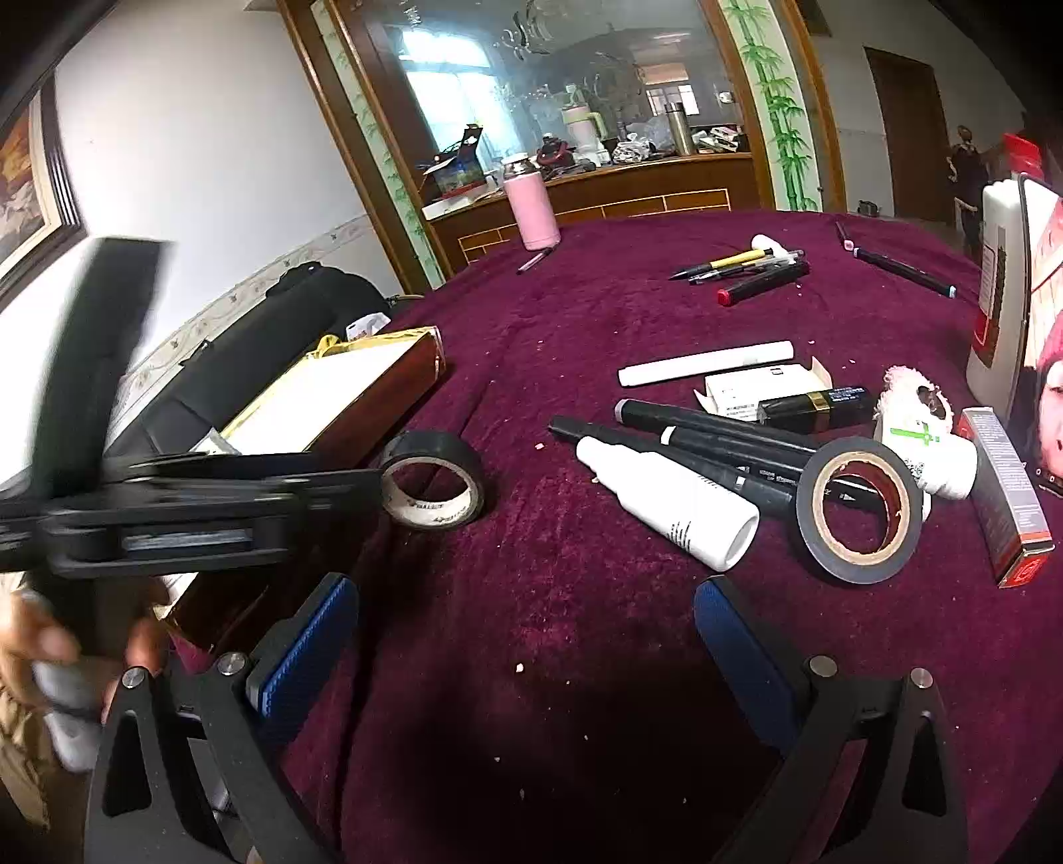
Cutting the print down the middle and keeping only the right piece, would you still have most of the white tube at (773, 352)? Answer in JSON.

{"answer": "yes"}

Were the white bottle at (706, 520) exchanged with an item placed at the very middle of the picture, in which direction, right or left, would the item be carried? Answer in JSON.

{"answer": "right"}

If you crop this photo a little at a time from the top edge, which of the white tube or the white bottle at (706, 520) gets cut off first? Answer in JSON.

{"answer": "the white tube"}

